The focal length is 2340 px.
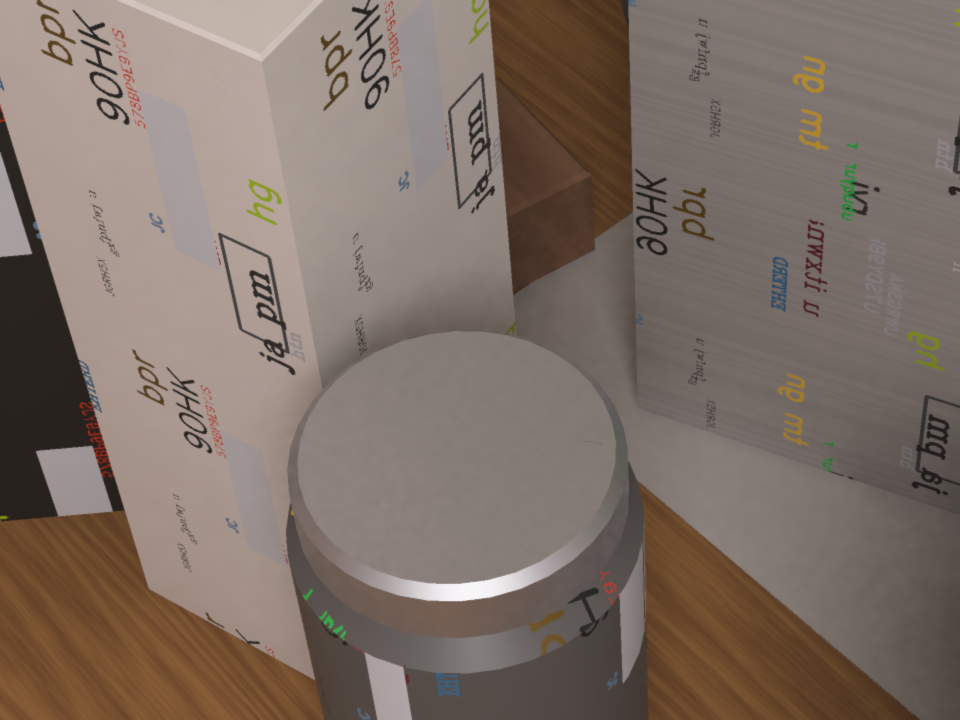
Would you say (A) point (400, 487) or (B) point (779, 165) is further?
(B) point (779, 165)

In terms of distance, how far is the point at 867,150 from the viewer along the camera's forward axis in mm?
493

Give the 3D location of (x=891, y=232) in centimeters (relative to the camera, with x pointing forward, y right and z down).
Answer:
(50.8, 8.9, -2.8)

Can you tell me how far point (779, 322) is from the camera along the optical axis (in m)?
0.55

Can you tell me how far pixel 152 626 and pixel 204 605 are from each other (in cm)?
1.6

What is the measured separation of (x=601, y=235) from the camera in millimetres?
638

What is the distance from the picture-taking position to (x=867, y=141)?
49.1cm

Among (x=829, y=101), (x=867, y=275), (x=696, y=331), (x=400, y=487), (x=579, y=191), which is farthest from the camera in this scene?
(x=579, y=191)

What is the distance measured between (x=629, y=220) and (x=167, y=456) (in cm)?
17.8

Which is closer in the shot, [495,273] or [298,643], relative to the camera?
[495,273]

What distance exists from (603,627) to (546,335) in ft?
0.71

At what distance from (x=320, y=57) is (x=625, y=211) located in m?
0.25

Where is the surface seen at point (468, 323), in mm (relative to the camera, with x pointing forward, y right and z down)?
(497, -2, -8)

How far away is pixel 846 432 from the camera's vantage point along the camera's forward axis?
22.28 inches

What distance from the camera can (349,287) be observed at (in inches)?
17.50

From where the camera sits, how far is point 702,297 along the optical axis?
553mm

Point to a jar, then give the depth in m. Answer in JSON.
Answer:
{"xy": [469, 537], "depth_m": 0.391}

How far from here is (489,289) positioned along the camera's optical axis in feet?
1.64
